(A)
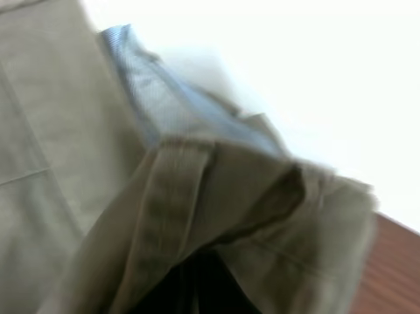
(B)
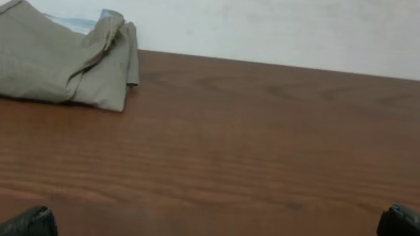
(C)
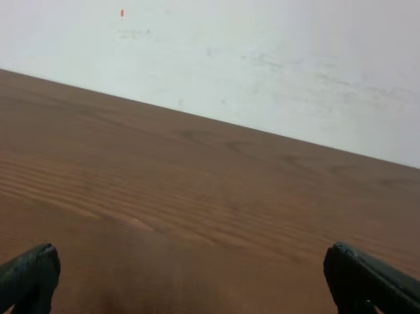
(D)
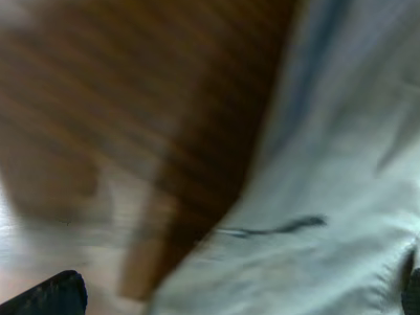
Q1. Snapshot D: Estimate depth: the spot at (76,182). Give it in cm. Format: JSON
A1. {"result_cm": 11.4}

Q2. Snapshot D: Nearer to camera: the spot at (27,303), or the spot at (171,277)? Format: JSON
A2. {"result": "spot at (27,303)"}

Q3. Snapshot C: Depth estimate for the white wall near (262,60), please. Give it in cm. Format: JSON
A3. {"result_cm": 55.4}

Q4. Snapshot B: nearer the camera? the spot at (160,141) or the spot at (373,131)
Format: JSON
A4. {"result": "spot at (160,141)"}

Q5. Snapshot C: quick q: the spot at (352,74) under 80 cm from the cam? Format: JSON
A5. {"result": true}

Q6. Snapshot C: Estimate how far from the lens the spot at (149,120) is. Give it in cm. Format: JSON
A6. {"result_cm": 54.5}

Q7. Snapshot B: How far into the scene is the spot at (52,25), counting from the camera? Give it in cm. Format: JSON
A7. {"result_cm": 46.7}

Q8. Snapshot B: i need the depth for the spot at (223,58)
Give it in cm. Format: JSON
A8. {"result_cm": 62.5}

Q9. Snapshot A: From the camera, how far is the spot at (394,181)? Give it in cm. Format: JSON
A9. {"result_cm": 20.4}

